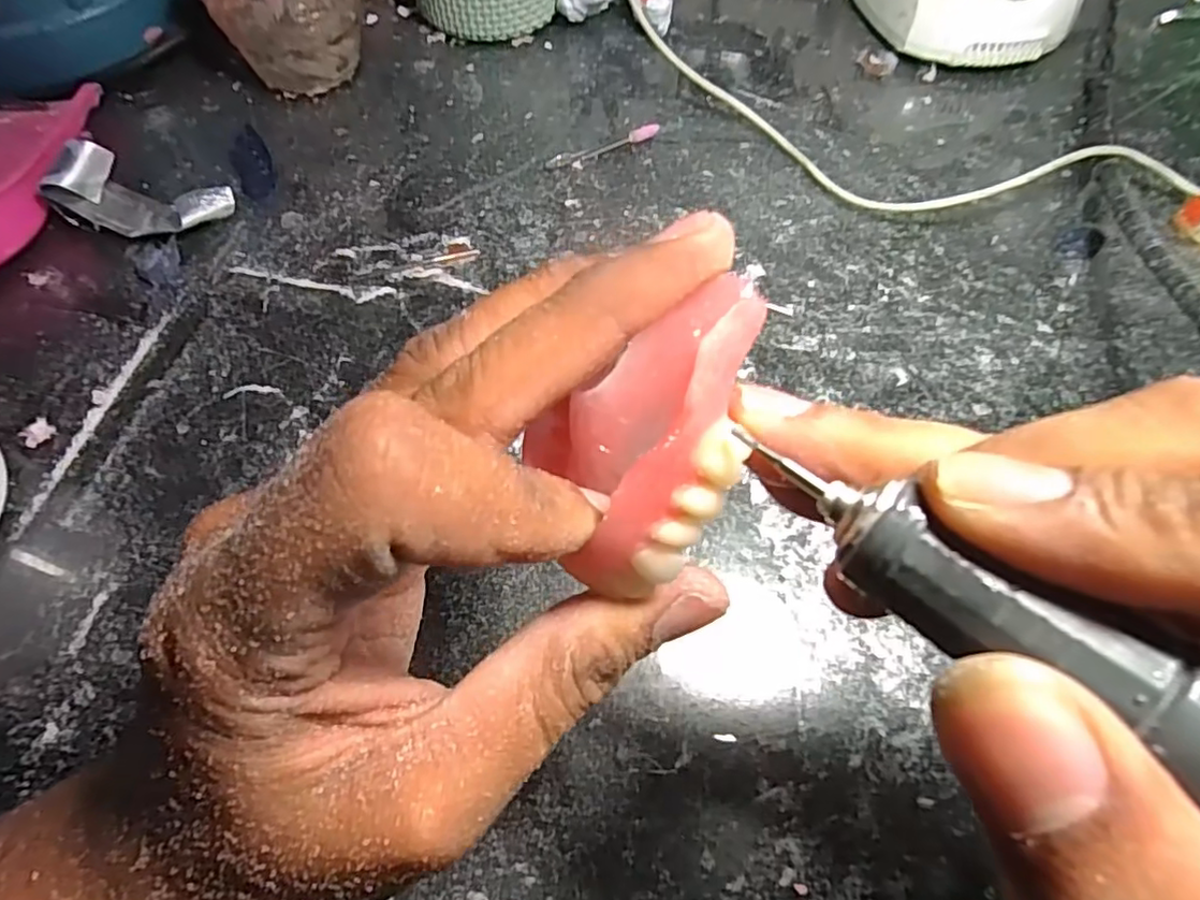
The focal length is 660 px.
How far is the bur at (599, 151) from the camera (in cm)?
33.6
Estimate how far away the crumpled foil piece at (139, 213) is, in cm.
29.7
